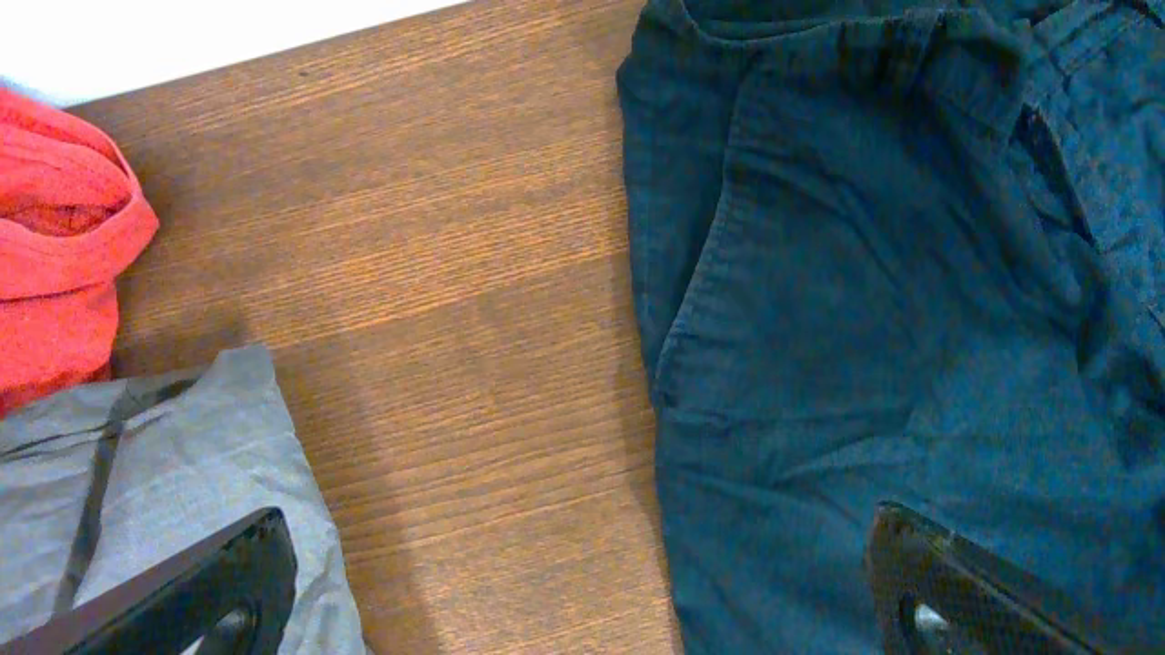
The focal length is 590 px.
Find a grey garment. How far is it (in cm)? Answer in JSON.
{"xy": [168, 448], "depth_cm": 22.7}
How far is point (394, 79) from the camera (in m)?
0.295
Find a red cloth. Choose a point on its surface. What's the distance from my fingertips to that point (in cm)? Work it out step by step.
Where the fingertips would meet: at (577, 538), depth ≈ 9.5 cm
Red cloth: at (79, 221), depth ≈ 26.4 cm
Ahead = object depth − fingertip depth = 26.4 − 9.5 = 16.9 cm
Right of the fingertips ≈ -22.7 cm
Down from the fingertips ≈ -8.3 cm
Straight-line distance = √(ahead² + right² + down²) = √(16.9² + (-22.7)² + (-8.3)²) = 29.5 cm
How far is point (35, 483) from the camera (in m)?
0.237
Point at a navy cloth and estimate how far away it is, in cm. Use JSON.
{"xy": [896, 153], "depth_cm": 28.1}
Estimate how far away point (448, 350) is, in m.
0.278
